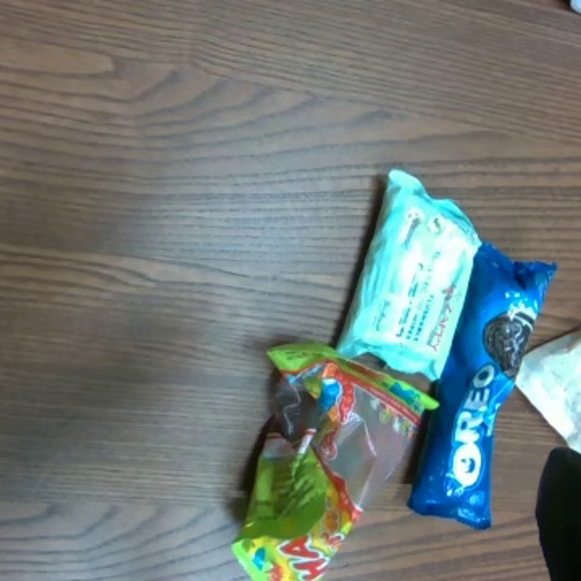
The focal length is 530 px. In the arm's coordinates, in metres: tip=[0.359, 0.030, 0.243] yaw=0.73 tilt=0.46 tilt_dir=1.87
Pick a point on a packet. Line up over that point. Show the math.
Packet: pixel (509, 283)
Going straight down, the gripper lands at: (175, 327)
Error right in the image ≈ 0.214 m
Error up in the image ≈ 0.031 m
Image right, in the arm's axes = (cos(yaw), sin(yaw)) = (cos(0.73), sin(0.73)) = (0.745, 0.667)
Image up, in the arm's axes = (-sin(yaw), cos(yaw)) = (-0.667, 0.745)
Move = error right × image right + error up × image up = 0.214 × (0.745, 0.667) + 0.031 × (-0.667, 0.745) = (0.139, 0.166) m
Goal = tip + move = (0.359, 0.030) + (0.139, 0.166) = (0.498, 0.196) m
Length of the move = √(0.139² + 0.166²) = 0.217 m
Lined up already (within 0.02 m)? 0.217 ≥ 0.02, so no
